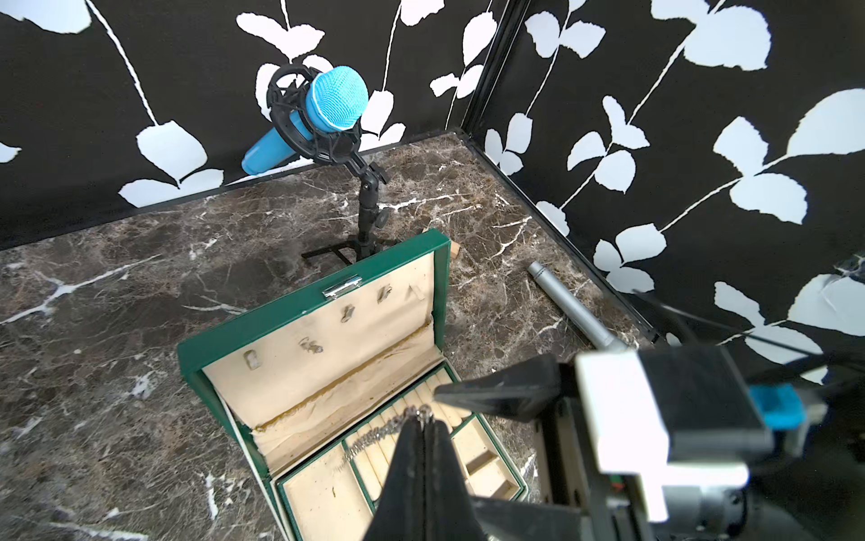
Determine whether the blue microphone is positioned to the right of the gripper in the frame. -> No
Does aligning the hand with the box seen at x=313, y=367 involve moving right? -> No
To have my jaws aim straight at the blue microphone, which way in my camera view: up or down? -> Up
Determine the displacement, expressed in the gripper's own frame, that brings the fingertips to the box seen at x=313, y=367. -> 10.8 cm left / 13.1 cm down / 15.9 cm forward
